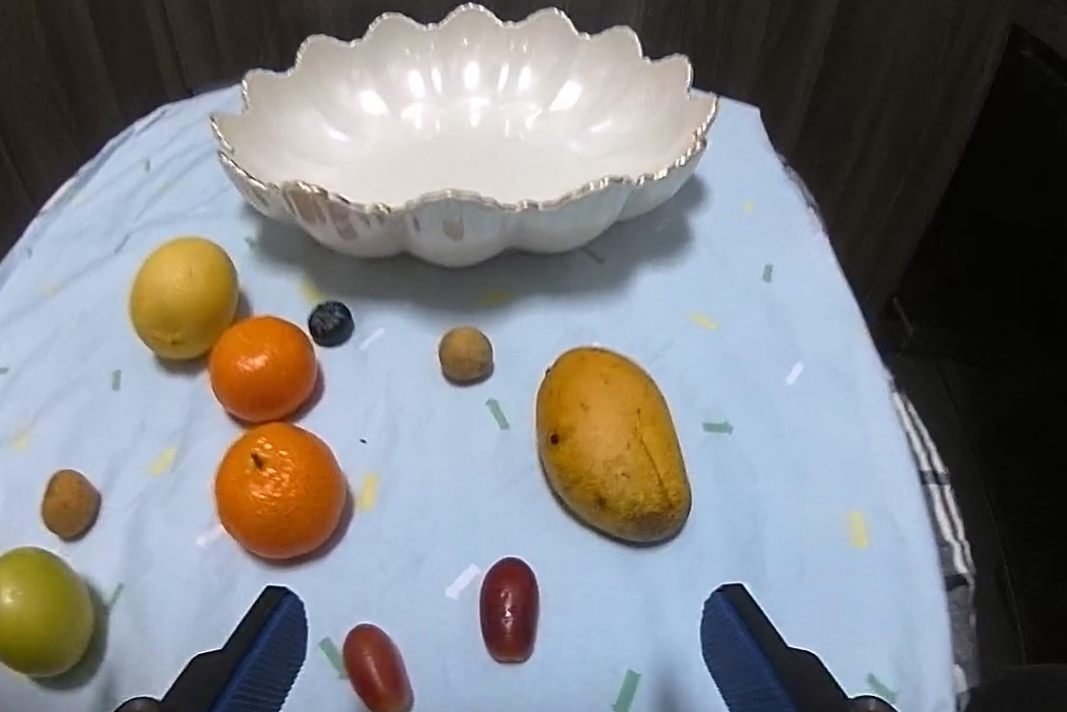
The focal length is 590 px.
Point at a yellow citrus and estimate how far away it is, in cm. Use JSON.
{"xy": [184, 298], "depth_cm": 22.2}
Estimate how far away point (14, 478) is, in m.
0.21
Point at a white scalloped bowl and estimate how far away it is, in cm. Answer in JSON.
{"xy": [342, 219], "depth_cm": 22.8}
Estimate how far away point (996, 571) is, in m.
0.48
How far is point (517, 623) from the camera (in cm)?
17.5
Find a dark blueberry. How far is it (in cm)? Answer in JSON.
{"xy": [332, 324], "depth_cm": 25.2}
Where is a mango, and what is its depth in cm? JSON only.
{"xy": [611, 443], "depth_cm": 19.1}
